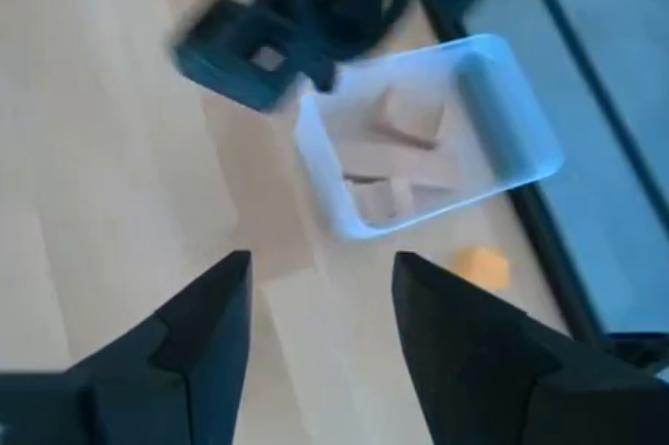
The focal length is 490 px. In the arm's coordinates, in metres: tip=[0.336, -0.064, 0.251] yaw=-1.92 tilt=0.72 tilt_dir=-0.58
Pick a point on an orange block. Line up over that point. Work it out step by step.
Orange block: at (483, 267)
Spot straight below the gripper: (209, 343)
Error right in the picture ~ 0.209 m
Error up in the picture ~ 0.059 m
Picture right, in the arm's axes = (cos(yaw), sin(yaw)) = (cos(-1.92), sin(-1.92)) = (-0.342, -0.940)
Picture up, in the arm's axes = (-sin(yaw), cos(yaw)) = (0.940, -0.342)
Move = error right * picture right + error up * picture up = 0.209 * (-0.342, -0.940) + 0.059 * (0.940, -0.342) = (-0.016, -0.217) m
Target = tip + move = (0.336, -0.064) + (-0.016, -0.217) = (0.320, -0.281) m
Distance to move = sqrt((-0.016)**2 + (-0.217)**2) = 0.218 m
Lined up before moving (within 0.02 m)? 0.218 >= 0.02, so no
